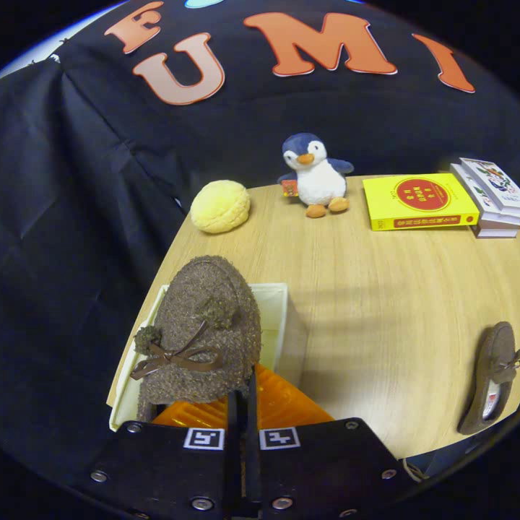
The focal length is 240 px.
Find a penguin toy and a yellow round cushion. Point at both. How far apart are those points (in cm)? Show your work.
Penguin toy: at (318, 170), depth: about 47.6 cm
Yellow round cushion: at (219, 210), depth: about 55.8 cm
Gap in the image plane: about 24.7 cm
Depth gap = 55.8 - 47.6 = 8.2 cm
Distance = sqrt(gap in the image plane^2 + depth gap^2) = sqrt(24.7^2 + 8.2^2) = 26.0 cm
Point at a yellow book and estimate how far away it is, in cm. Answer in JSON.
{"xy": [415, 201], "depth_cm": 39.8}
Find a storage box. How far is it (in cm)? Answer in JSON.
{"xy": [283, 329], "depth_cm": 23.1}
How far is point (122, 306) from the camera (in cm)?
87.3
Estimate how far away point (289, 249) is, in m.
0.513
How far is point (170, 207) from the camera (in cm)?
100.6
